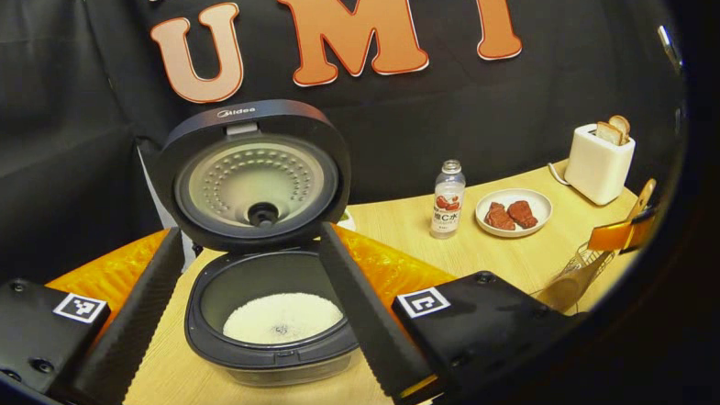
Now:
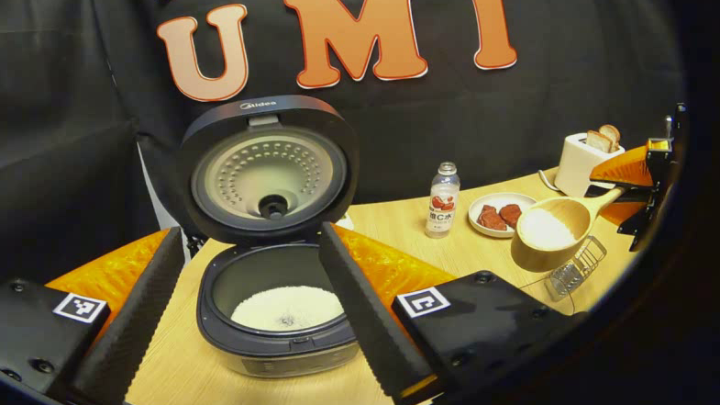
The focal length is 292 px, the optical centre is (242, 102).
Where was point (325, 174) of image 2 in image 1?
[315, 180]
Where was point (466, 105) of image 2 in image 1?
[470, 98]
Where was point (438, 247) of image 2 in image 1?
[444, 248]
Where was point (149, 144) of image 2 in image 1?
[148, 147]
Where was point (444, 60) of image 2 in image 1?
[445, 51]
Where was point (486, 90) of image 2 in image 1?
[491, 82]
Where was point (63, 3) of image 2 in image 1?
[56, 9]
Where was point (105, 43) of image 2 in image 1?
[101, 48]
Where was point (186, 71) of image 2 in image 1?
[181, 73]
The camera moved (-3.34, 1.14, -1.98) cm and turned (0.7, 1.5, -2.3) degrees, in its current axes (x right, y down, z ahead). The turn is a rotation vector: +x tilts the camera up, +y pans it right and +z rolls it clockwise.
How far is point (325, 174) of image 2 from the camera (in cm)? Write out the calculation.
Match in image 1: (315, 180)
Lens distortion: too large to triangulate
Estimated depth ≈ 38.3 cm
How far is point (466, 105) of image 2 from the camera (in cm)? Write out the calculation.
Match in image 1: (470, 98)
Lens distortion: too large to triangulate
Estimated depth ≈ 65.6 cm
